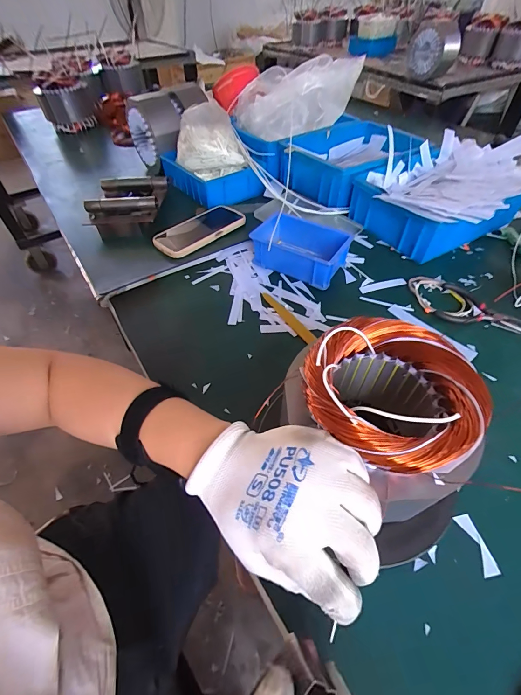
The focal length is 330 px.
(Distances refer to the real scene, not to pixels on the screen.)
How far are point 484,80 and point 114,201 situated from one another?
1.363 metres

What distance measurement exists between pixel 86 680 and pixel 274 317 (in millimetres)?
420

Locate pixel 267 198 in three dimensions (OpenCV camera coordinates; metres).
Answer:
(0.014, -0.303, 0.676)

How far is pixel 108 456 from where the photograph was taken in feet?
3.729

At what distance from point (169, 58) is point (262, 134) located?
1242mm

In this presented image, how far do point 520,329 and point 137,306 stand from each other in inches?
22.44

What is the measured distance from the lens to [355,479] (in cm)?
19.8

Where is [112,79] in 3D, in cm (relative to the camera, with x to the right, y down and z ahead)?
(-54.2, -98.3, 121.3)

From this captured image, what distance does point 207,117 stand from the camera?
28.29 inches

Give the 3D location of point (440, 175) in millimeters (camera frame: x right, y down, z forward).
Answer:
(340, -326, 626)

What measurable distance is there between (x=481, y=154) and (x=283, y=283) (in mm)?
492

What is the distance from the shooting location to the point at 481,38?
1.336 m

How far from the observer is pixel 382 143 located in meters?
0.805

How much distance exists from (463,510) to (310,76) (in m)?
0.841

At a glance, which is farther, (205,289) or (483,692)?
(205,289)

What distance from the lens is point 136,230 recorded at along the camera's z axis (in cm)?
60.4

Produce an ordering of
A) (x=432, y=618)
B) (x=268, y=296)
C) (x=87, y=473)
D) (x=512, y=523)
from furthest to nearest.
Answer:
(x=87, y=473)
(x=268, y=296)
(x=512, y=523)
(x=432, y=618)

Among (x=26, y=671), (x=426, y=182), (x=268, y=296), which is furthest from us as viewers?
(x=426, y=182)

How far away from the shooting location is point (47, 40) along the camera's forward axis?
1409mm

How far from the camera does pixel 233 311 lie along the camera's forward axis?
492mm

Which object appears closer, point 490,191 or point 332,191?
point 490,191

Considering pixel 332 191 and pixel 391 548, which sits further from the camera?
pixel 332 191

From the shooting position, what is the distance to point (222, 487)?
0.215 m
